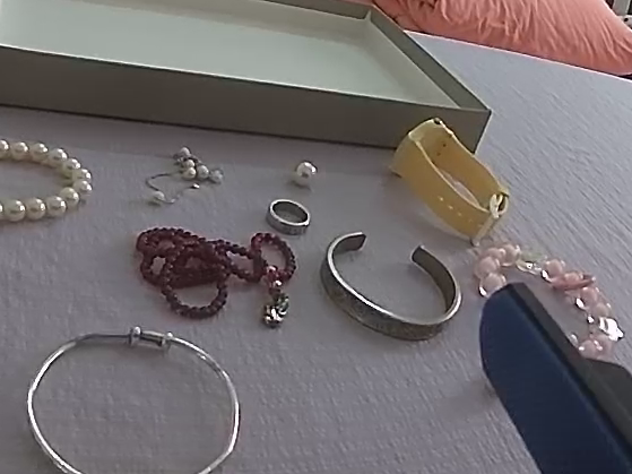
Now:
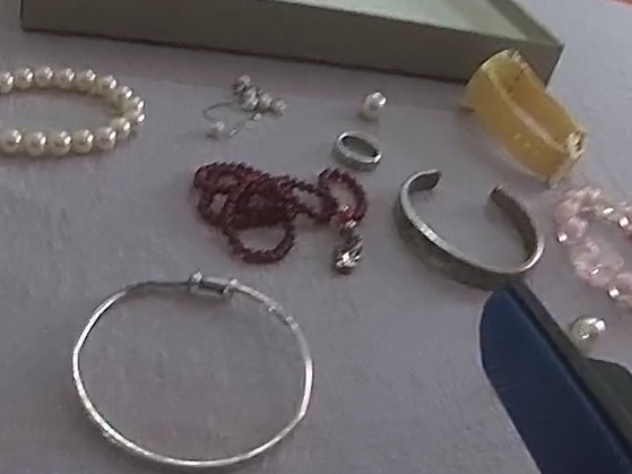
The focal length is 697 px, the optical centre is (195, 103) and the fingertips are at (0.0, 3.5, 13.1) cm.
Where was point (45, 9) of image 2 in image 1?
[2, 84]
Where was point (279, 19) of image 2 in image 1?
[220, 94]
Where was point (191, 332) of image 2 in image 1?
[132, 379]
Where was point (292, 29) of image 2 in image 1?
[232, 103]
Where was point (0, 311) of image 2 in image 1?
out of view
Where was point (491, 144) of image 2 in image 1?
[416, 206]
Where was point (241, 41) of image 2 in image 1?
[184, 114]
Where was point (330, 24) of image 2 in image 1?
[268, 97]
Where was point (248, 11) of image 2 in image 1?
[191, 87]
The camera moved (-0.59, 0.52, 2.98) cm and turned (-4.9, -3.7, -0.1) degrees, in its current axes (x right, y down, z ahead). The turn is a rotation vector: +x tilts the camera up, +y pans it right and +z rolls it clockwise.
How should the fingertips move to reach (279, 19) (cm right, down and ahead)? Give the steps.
In image 1: (220, 94)
Lens distortion: too large to triangulate
Depth ≈ 36.1 cm
Right of the camera = (x − centre x) × depth / focal length = (279 − 195) × 36.1 / 697 = 4.4 cm
Down from the camera = (y − centre y) × depth / focal length = (19 − 103) × 36.1 / 697 = -4.4 cm
Offset = (right, down, depth) − fingertips = (4.4, -4.4, 36.1) − (0.0, 3.5, 13.1) = (4.4, -7.9, 23.0) cm
Between the fingers? no
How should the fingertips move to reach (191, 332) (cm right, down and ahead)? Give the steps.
In image 1: (132, 379)
Lens distortion: too large to triangulate
Depth ≈ 20.8 cm
Right of the camera ≈ -0.1 cm
Down from the camera ≈ 7.1 cm
Offset = (right, down, depth) − fingertips = (-0.1, 7.1, 20.8) − (0.0, 3.5, 13.1) = (-0.1, 3.6, 7.7) cm
Between the fingers? no
